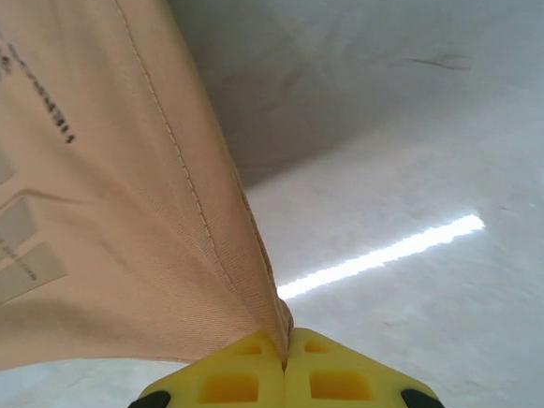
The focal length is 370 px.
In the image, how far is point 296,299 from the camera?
0.17 meters

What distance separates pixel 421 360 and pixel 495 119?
105 mm

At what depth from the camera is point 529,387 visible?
146 millimetres

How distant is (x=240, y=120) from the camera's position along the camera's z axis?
0.14 m

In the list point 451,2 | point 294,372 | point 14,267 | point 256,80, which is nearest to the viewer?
point 294,372

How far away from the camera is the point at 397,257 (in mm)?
141

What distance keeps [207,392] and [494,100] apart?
11.2 centimetres

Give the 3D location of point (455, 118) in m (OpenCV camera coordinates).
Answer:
(0.058, -0.027, 0.116)

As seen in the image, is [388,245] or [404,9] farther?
[388,245]

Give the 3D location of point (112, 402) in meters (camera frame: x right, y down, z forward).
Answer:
(-0.111, 0.138, 0.252)

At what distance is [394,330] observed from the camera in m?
0.15

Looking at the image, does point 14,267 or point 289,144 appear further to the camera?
point 14,267

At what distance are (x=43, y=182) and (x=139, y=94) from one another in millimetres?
75

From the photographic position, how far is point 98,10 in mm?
126

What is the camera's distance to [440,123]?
4.62 inches

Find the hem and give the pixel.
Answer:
[222, 211]

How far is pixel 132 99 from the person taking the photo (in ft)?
0.45

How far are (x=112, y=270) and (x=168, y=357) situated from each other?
5.9 centimetres
